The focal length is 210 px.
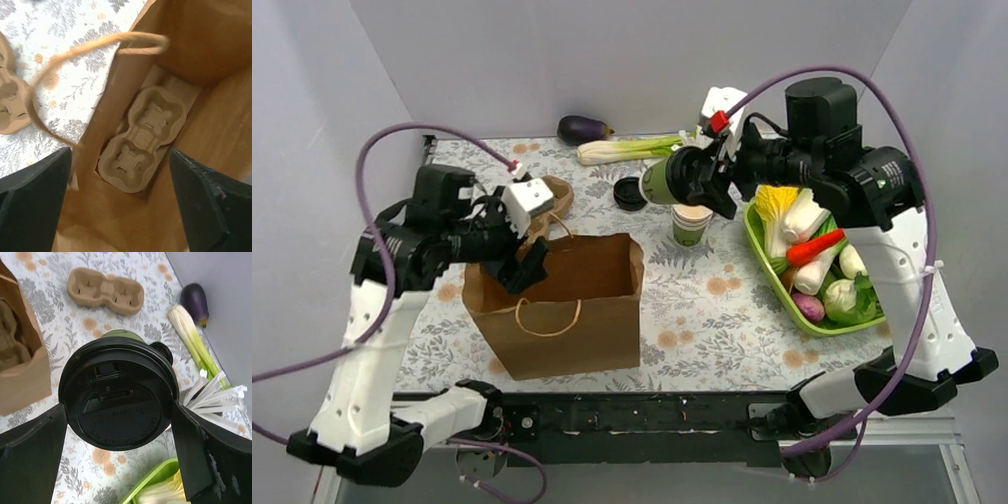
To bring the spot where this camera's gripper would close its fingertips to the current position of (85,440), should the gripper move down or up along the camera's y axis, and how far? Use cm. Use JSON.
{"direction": "down", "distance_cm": 2.6}

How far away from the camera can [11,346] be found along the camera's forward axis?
0.490 m

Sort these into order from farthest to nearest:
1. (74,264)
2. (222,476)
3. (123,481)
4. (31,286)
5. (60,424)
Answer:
(74,264)
(31,286)
(123,481)
(60,424)
(222,476)

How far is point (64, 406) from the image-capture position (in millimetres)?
136

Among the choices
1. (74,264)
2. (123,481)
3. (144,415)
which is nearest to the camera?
(144,415)

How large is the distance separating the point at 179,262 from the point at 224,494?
0.812m

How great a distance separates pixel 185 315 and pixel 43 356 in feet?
1.718

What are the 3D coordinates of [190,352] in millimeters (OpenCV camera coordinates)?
(210, -83, 677)

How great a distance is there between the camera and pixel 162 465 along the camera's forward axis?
0.483 metres

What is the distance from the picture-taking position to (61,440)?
0.128 meters

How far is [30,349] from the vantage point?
0.525 m

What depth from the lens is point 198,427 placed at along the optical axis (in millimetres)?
97

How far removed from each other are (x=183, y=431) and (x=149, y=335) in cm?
56.2

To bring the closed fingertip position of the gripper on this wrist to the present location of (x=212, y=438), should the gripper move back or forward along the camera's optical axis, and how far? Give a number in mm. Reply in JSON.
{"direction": "back", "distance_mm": 64}

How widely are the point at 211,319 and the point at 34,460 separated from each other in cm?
72.5

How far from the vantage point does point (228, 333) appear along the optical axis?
65.4 cm

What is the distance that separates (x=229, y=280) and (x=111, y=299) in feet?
1.129

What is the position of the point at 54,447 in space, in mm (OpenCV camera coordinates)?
(-41, 39, 115)

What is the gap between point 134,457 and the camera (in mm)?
546

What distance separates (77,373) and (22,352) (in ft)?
1.415

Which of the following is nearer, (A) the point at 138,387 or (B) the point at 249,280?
(A) the point at 138,387

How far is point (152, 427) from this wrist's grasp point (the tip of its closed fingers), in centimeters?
2.8

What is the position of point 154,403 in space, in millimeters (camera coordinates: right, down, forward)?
(19, 17, 141)

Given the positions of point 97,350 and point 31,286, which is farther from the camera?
point 31,286

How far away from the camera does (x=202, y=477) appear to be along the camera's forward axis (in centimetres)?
9.2

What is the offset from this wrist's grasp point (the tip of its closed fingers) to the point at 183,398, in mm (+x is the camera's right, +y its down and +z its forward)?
(134, 25, 322)
